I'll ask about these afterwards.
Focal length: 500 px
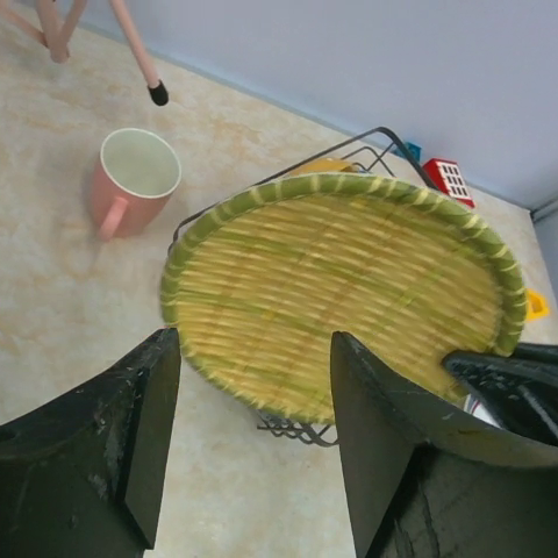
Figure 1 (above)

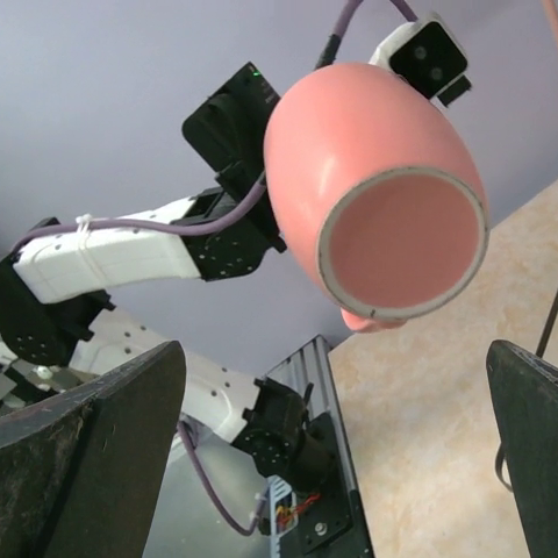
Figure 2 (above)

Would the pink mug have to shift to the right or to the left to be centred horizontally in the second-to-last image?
right
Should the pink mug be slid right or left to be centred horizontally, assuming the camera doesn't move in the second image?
left
